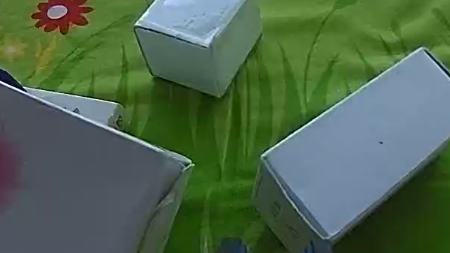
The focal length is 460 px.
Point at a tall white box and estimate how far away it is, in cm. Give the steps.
Position in the image: (331, 173)
Edge pixels: (329, 109), (394, 191)
Apparent size = sqrt((394 - 329)^2 + (191 - 109)^2) = 105 px
True size: about 3.6 cm
Distance = focal length * true size / apparent size = 460 * 3.6 / 105 = 15.8 cm
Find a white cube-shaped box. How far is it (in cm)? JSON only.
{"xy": [202, 26], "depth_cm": 19.0}
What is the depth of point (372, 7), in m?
0.243
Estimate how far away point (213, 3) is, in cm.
19.7
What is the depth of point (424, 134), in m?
0.158
